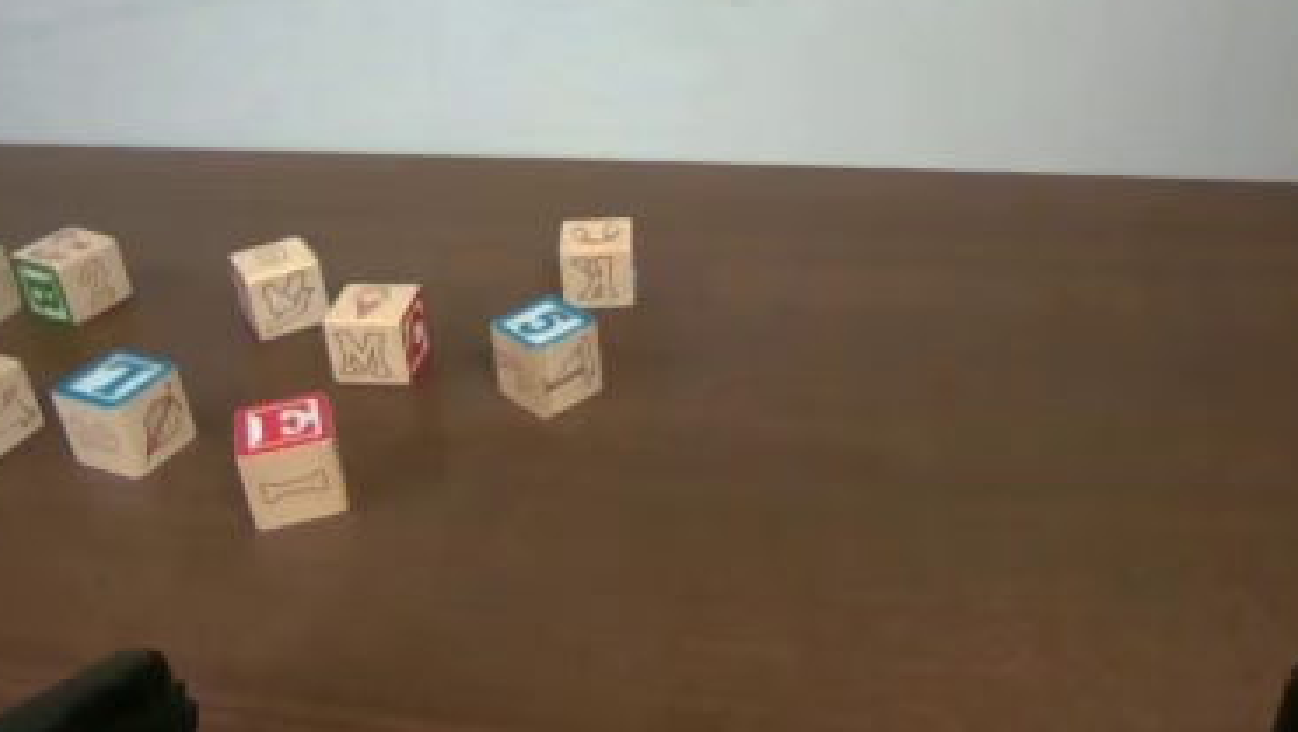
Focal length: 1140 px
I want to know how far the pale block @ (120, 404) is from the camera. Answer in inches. 15.2
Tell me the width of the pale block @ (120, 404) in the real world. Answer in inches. 1.6
